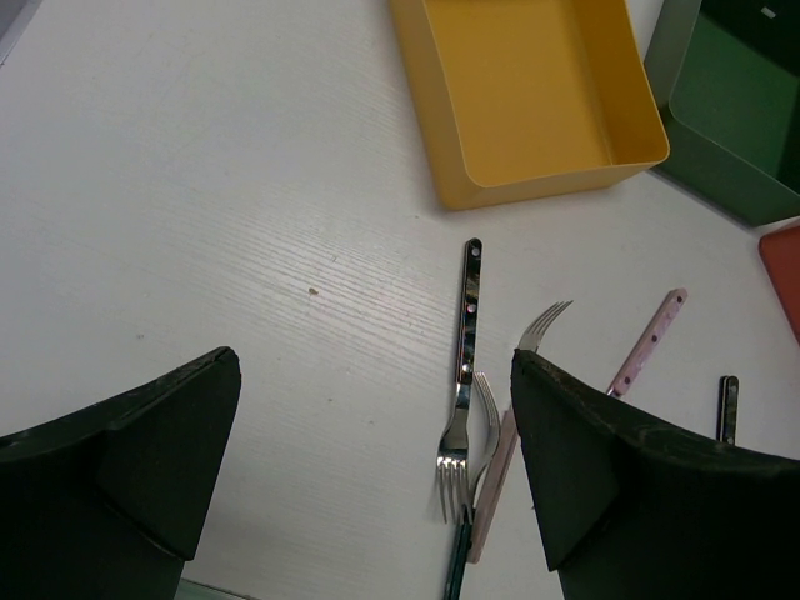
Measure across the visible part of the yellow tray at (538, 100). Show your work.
Actual size ≈ 19.1 cm
Opposite edges: (416, 107), (644, 70)
Apparent size = sqrt((644 - 416)^2 + (107 - 70)^2) = 231 px
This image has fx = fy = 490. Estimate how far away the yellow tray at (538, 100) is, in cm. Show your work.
Depth = focal length * actual size / apparent size = 490 * 19.1 / 231 = 40.5 cm
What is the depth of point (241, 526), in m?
0.326
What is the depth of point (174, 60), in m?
0.358
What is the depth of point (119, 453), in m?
0.085
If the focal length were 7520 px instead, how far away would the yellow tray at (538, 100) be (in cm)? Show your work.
Depth = focal length * actual size / apparent size = 7520 * 19.1 / 231 = 621.8 cm
